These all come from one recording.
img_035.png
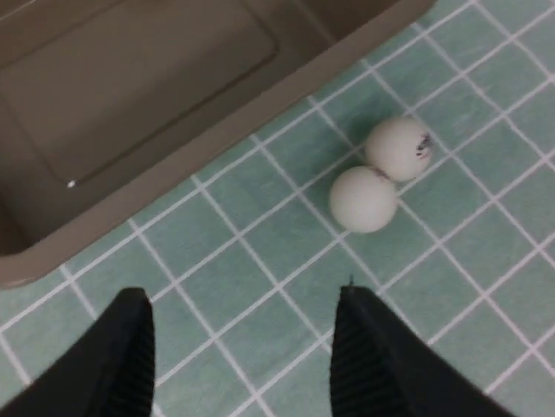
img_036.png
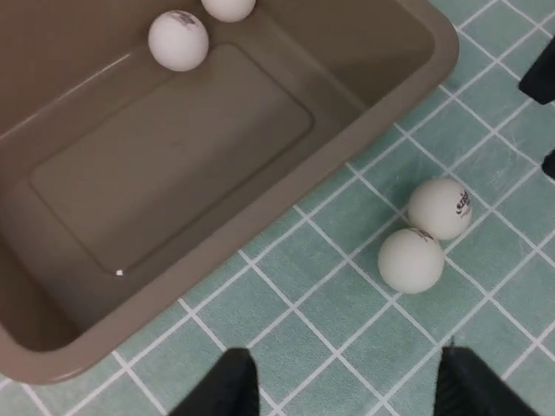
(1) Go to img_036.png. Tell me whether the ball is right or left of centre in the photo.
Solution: Right
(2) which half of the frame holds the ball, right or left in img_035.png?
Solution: Right
